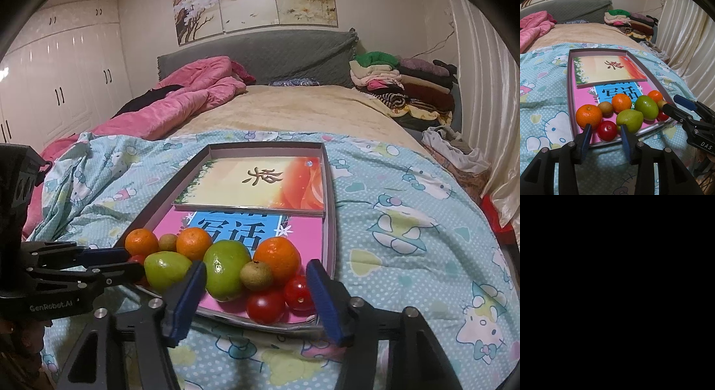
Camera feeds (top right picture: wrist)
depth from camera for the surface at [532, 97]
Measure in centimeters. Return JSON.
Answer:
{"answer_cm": 12.4}
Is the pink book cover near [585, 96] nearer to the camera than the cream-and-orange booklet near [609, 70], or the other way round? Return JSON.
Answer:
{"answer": "pink book cover"}
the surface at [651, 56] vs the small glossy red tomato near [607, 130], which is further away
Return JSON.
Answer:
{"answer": "surface at [651, 56]"}
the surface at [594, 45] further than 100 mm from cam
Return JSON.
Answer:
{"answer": true}
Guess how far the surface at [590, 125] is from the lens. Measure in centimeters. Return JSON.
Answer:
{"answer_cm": 11.0}
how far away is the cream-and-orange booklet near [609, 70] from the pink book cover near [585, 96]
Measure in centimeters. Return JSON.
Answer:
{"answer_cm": 10.4}
